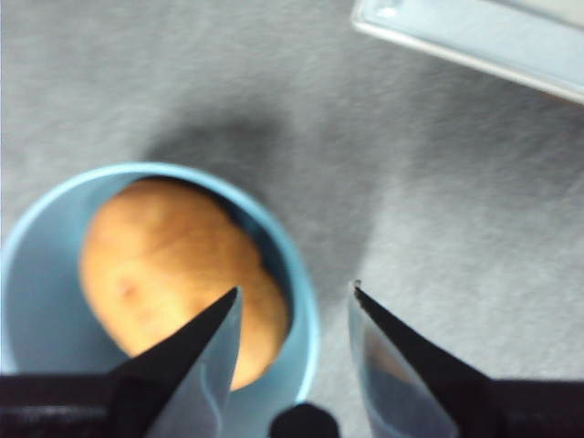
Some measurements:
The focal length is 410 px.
Operator: To grab the orange-brown potato near (165, 265), do I steer left or right?
Robot: Left
Operator: If the gripper were to line up with the blue bowl near (36, 311), would it shift left or right?
Robot: Left
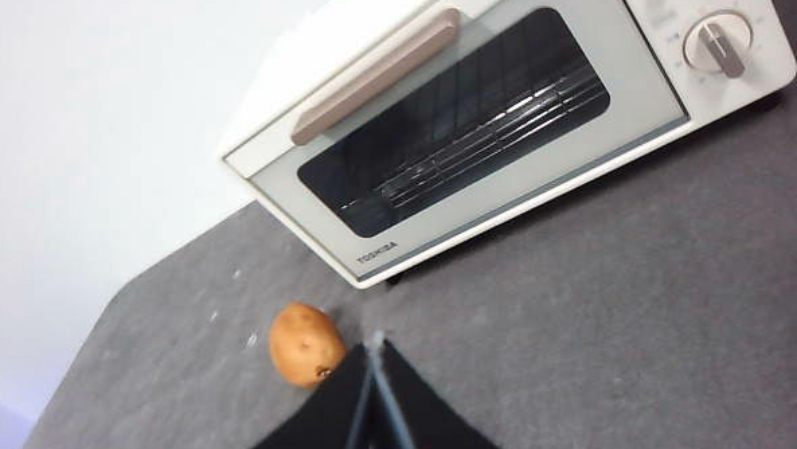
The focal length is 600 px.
Operator: To grab the orange-brown potato near (307, 343), do I steer left or right?
Robot: Left
